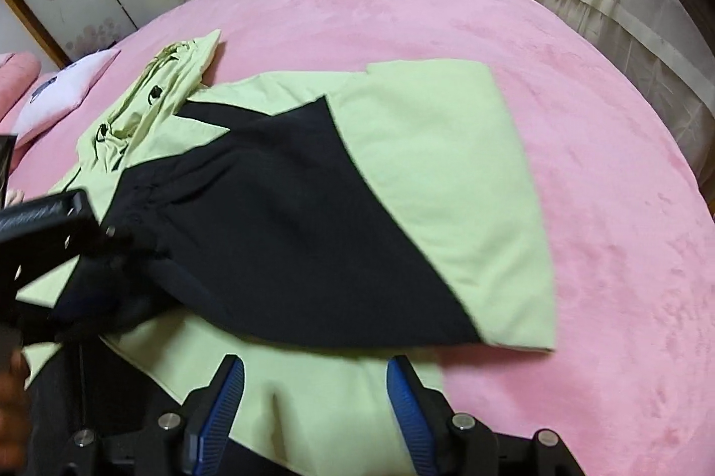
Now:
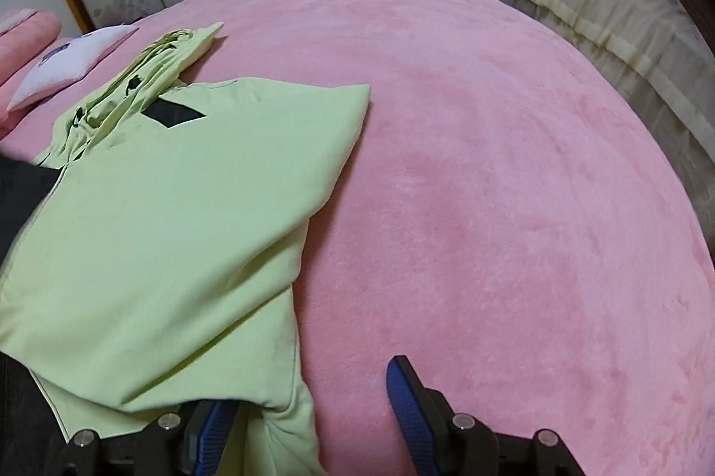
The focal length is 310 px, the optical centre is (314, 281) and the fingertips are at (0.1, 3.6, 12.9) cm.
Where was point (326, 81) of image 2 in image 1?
[343, 66]
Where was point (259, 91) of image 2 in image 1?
[285, 82]
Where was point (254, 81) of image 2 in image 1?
[276, 75]
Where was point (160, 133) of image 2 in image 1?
[201, 128]
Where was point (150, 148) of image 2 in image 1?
[198, 141]
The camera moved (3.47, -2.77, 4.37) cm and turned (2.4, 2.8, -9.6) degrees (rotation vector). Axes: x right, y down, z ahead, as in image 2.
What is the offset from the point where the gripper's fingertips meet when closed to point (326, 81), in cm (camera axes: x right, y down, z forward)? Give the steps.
Match in image 1: (343, 66)
Lens distortion: too large to triangulate
Depth ≈ 22.1 cm
Right of the camera ≈ 1.0 cm
Down from the camera ≈ -16.8 cm
From the fingertips = (right, down, depth) − fingertips = (1.0, -16.8, 22.1) − (0.1, 3.6, 12.9) = (0.9, -20.4, 9.2) cm
If I closed now, would that point be between the fingertips? no
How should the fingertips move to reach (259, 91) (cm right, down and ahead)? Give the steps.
Match in image 1: (285, 82)
Lens distortion: too large to triangulate
Depth ≈ 21.6 cm
Right of the camera ≈ -4.6 cm
Down from the camera ≈ -15.5 cm
From the fingertips = (right, down, depth) − fingertips = (-4.6, -15.5, 21.6) − (0.1, 3.6, 12.9) = (-4.7, -19.1, 8.7) cm
If I closed now, would that point be between the fingertips? no
